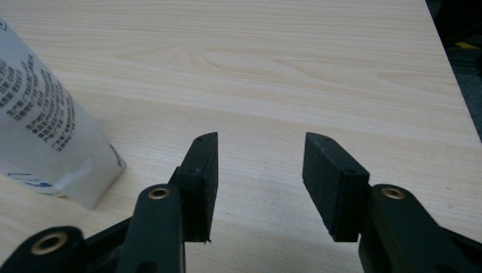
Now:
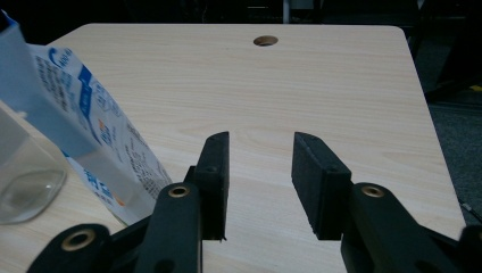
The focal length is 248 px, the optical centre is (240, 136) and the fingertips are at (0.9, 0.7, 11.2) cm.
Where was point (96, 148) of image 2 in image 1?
out of view
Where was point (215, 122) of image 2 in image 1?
[166, 45]
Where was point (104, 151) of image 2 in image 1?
out of view
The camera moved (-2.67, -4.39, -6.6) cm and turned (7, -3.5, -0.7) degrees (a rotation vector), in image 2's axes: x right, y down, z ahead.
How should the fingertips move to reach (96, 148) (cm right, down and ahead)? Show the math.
Match in image 1: out of view, so can't triangulate
Depth by eye ≈ 12.3 cm
Right of the camera = (x − centre x) × depth ÷ focal length = (96 − 240) × 12.3 ÷ 248 = -7.1 cm
Down from the camera = (y − centre y) × depth ÷ focal length = (148 − 136) × 12.3 ÷ 248 = 0.6 cm
From the fingertips = (right, down, depth) − fingertips = (-7.1, 0.6, 12.3) − (0.9, 0.7, 11.2) = (-8.0, -0.1, 1.1) cm
Would the fingertips close on that exact spot? no
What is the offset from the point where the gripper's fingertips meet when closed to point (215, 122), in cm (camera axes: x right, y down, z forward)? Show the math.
Match in image 1: (166, 45)
Lens distortion: small
With the camera's turn undone = (166, 45) rotated by (-7, 3.5, 0.7) degrees = (185, 78)
Disparity in y = 78 − 122 = -44 px
Pixels from centre = 78 − 136 = -58 px
Depth = (focal length × move down − pixels from centre × move ahead) ÷ disparity = (248 × (-4.39) − (-58) × (-6.6)) ÷ (-44) = (-1088.72 − 382.8) ÷ (-44) = -1471.52 ÷ (-44) = 33.4 cm
Right of the camera = (x − centre x) × depth ÷ focal length = (215 − 240) × 33.4 ÷ 248 = -3.4 cm
Down from the camera = (y − centre y) × depth ÷ focal length = (122 − 136) × 33.4 ÷ 248 = -1.9 cm
From the fingertips = (right, down, depth) − fingertips = (-3.4, -1.9, 33.4) − (0.9, 0.7, 11.2) = (-4.3, -2.6, 22.2) cm
Would the fingertips close on that exact spot? no
